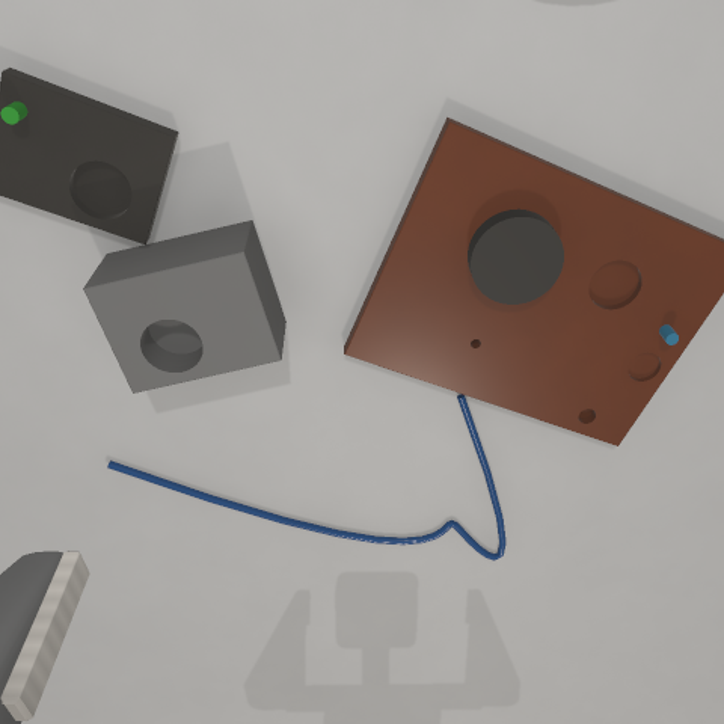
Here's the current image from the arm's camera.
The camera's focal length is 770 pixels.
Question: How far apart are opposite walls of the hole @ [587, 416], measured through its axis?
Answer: 1.1 centimetres

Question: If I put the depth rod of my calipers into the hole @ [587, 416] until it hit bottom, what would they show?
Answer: 0.7 centimetres

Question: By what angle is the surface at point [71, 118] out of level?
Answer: 0 degrees

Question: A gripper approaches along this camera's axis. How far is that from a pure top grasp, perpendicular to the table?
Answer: 30 degrees

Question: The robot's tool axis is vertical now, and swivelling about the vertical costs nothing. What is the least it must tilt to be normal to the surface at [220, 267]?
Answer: 1 degree

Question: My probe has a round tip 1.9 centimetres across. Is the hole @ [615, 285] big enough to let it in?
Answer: Yep

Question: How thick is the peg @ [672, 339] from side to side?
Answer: 0.8 centimetres

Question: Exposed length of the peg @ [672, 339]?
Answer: 1.1 centimetres

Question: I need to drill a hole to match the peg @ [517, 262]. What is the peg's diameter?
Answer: 5.1 centimetres

